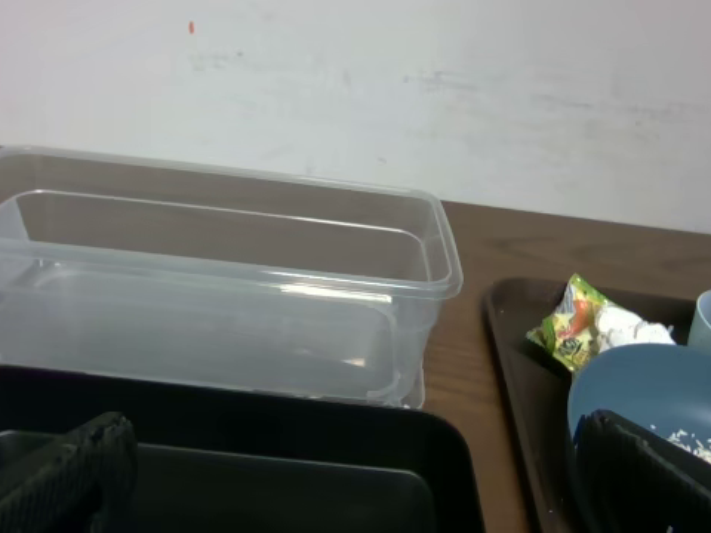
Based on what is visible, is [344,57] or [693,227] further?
[693,227]

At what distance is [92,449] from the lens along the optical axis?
0.277 feet

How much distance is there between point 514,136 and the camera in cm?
57.2

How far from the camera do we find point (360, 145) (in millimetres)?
585

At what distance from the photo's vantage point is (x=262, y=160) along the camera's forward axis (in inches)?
23.60

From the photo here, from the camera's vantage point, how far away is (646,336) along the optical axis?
361 mm

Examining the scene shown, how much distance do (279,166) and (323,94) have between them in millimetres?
106

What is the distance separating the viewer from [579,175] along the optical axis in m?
0.593

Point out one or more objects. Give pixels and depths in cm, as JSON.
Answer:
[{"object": "white wall", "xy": [544, 102], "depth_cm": 55.2}]

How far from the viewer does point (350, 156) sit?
592mm

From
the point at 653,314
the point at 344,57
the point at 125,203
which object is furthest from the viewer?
the point at 344,57

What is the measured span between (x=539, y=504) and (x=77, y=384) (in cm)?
25.4

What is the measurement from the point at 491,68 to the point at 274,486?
481 millimetres

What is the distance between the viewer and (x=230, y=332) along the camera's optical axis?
0.935ft

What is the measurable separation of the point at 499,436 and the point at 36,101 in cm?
62.7

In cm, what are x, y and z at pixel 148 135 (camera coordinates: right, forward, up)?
(-25.4, 58.9, 16.1)

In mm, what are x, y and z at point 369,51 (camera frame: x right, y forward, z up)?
(16, 533, 239)

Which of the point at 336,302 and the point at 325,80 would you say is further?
the point at 325,80
